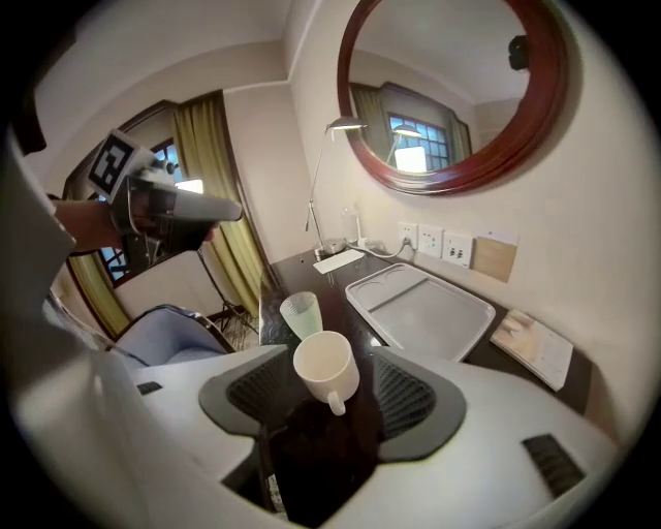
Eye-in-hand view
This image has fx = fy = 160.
Input: Range to point <247, 299>? Reply in plain English.
Output: 1466 millimetres or so.
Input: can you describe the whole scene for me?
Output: it's an indoor room with a dark desk against a pale wall, holding cups, a grey tray, a desk lamp and what looks like a booklet. a wood-framed mirror hangs above some wall sockets. on the left there's a chair, a window with green curtains, and another handheld device with a black and white marker on it.
Input: i need the depth for point <351, 198>
Reply in plain English.
Output: 807 millimetres.
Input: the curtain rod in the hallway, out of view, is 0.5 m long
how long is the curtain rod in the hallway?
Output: it's 0.5 m long.
Input: What depth does the camera see point <280, 218> at? Reply in plain English.
Output: Somewhere near 1295 millimetres.
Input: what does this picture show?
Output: a gripper camera's view of a dark desk with a white mug, a pale green cup, a tray and a lamp on it, against a light wall.
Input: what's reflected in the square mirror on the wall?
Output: the mirror is actually round, and it reflects a window, curtains and the lamp.
Input: Tell me which of point <259, 363> and the mug seen at <326, 367> sits nearer to the lens. Reply in plain English.
Output: Point <259, 363> sits closer.
